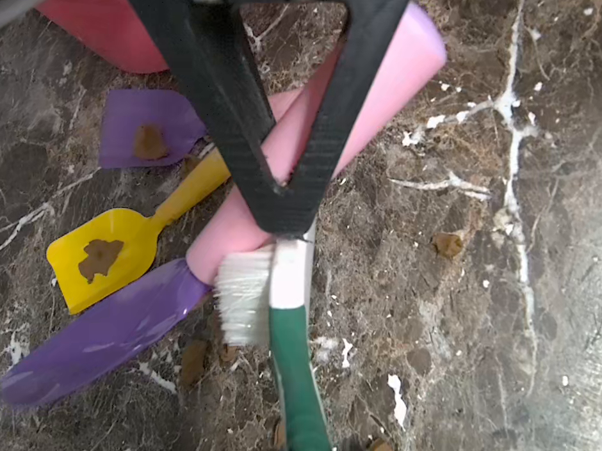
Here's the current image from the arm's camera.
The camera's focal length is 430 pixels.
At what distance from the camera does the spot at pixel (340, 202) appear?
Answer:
about 34 centimeters
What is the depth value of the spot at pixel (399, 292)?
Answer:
about 31 centimeters
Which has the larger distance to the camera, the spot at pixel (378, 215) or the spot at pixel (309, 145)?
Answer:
the spot at pixel (378, 215)
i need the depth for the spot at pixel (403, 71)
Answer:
about 11 centimeters
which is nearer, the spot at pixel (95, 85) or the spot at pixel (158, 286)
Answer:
the spot at pixel (158, 286)
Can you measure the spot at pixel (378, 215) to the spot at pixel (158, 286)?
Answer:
about 21 centimeters
